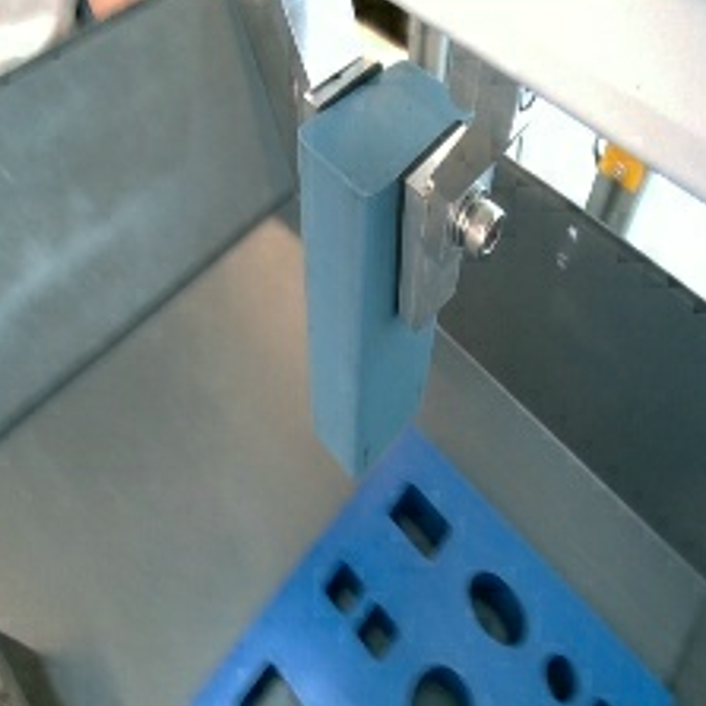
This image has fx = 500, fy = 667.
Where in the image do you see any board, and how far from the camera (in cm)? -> (504, 682), 32.4 cm
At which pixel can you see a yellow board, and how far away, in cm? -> I can't answer that: there isn't a yellow board in the photo.
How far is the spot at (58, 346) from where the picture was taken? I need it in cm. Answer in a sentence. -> From the lens, the spot at (58, 346) is about 48.8 cm away.
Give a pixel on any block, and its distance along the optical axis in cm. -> (353, 292), 13.1 cm
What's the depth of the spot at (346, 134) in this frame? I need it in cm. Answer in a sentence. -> The image puts the spot at (346, 134) at a depth of 12.0 cm.
